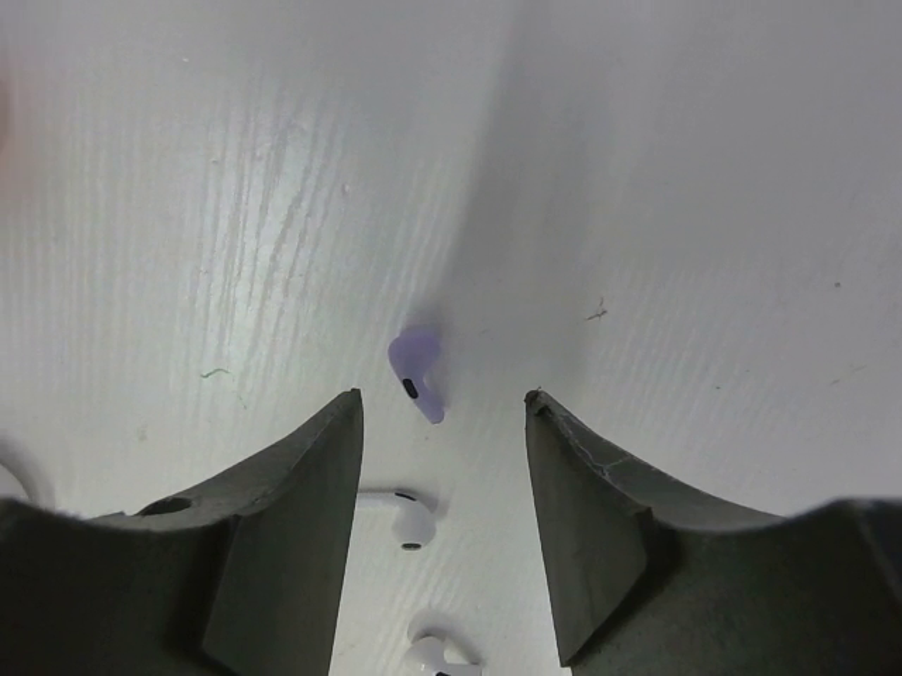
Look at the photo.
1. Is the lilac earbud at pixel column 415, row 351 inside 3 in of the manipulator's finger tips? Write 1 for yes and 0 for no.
1
